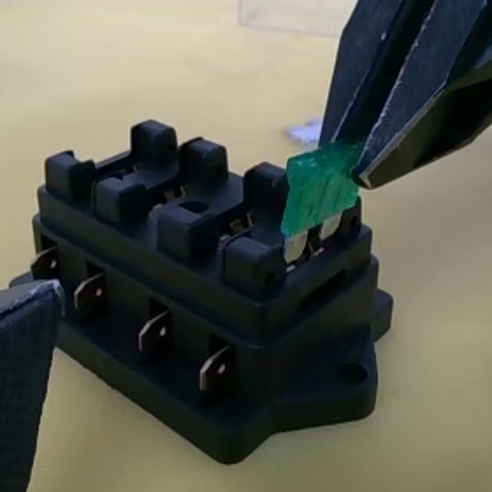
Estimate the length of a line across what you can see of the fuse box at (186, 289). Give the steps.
Physical size ~ 7.9 cm
Opposite edges: (32, 229), (375, 364)
Size in pixels = sqrt((375 - 32)**2 + (364 - 229)**2) = 369 px
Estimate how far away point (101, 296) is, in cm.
14.3
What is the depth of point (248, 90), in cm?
28.0
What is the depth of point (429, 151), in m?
0.114
